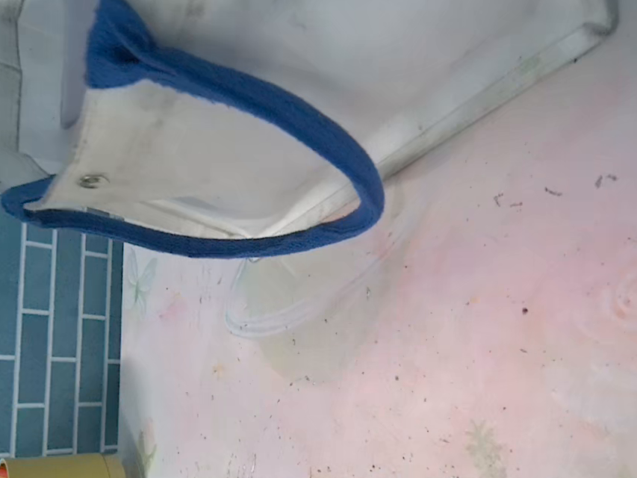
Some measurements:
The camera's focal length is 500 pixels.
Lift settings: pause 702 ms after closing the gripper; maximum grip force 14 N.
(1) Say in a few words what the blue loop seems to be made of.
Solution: Soft woven fabric
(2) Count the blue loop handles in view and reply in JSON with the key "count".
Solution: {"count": 1}
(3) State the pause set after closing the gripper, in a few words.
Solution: 702 ms
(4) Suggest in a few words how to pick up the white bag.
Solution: Grip the loop and lift gently
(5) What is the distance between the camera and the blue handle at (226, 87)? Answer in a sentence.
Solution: The z-distance from the camera to the blue handle at (226, 87) is 19 centimeters.
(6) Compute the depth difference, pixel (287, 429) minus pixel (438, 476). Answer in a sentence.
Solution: Taking pixel (438, 476) as the reference, pixel (287, 429) is farther away by 11 centimeters.
